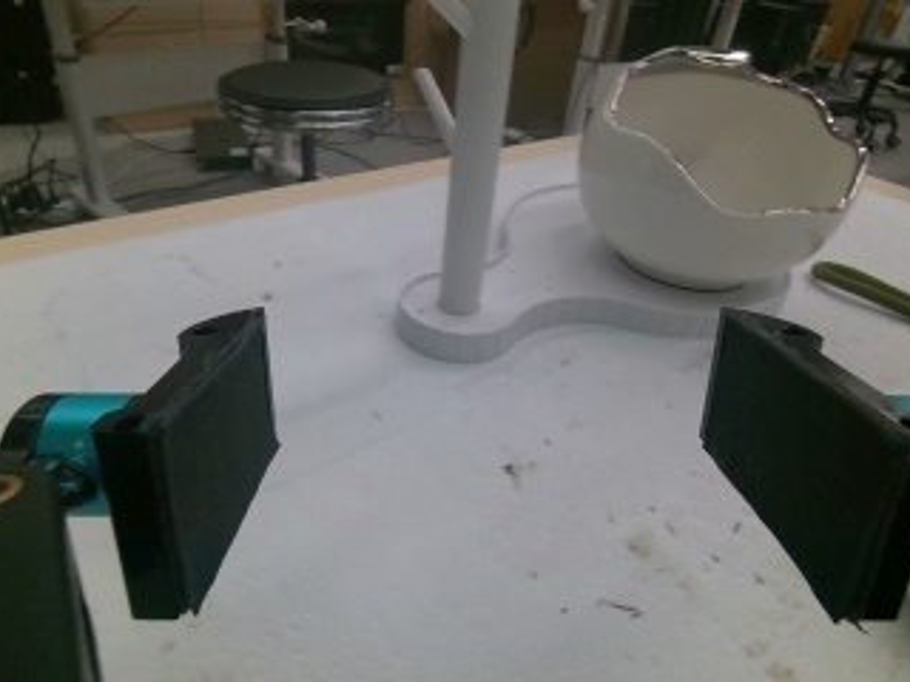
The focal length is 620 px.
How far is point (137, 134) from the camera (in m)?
2.23
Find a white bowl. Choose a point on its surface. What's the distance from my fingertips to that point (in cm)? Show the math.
Where the fingertips would meet: pixel (488, 382), depth ≈ 11.4 cm
White bowl: pixel (720, 169), depth ≈ 34.3 cm
Forward = object depth - fingertip depth = 34.3 - 11.4 = 22.9 cm
Right of the fingertips ≈ 15.0 cm
Down from the fingertips ≈ -10.4 cm
Distance = √(forward² + right² + down²) = √(22.9² + 15.0² + (-10.4)²) = 29.3 cm
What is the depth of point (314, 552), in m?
0.20
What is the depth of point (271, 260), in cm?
34.2
